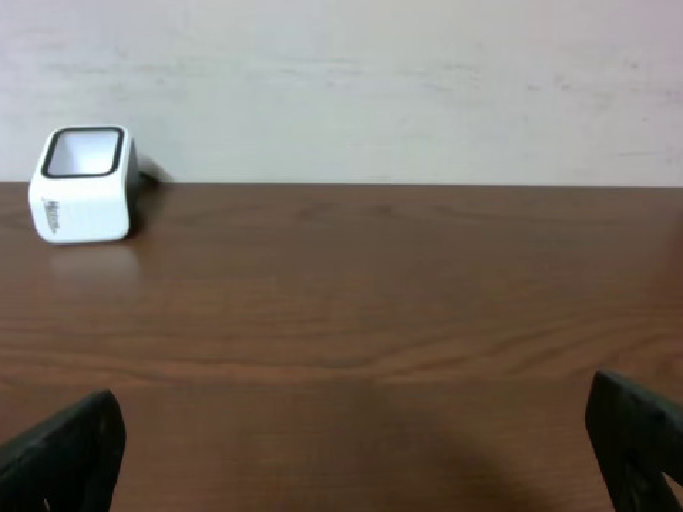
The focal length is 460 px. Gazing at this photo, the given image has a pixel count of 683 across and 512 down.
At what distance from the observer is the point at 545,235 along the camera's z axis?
1.694 ft

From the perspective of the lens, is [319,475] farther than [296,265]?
No

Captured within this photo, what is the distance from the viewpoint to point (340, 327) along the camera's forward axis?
37.1cm

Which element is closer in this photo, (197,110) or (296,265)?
(296,265)

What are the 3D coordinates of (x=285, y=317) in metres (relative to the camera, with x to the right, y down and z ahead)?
(-0.046, 0.051, 0.379)

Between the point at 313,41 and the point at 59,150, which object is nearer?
the point at 59,150

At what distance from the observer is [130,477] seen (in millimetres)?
255

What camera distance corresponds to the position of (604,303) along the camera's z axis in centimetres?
41.0

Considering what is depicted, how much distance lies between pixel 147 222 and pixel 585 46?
546 mm

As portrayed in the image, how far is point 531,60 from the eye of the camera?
0.544 metres

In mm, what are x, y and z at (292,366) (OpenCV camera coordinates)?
(-35, 80, 334)

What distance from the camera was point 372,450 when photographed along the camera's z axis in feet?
0.905

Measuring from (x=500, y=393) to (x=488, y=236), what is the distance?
0.230 metres

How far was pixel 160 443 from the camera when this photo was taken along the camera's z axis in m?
0.274

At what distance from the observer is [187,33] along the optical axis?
51.3 centimetres

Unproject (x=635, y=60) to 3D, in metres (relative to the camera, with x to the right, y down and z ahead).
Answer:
(0.354, -0.236, 0.550)

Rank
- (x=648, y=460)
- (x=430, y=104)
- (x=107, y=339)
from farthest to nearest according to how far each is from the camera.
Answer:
(x=430, y=104), (x=107, y=339), (x=648, y=460)

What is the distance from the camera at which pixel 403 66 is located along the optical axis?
541mm

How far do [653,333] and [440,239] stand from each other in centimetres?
21.0

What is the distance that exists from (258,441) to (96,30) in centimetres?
48.4

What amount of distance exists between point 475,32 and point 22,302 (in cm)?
53.4

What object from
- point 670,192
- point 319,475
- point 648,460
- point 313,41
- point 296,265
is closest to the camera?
point 648,460

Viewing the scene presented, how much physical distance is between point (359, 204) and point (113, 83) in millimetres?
323
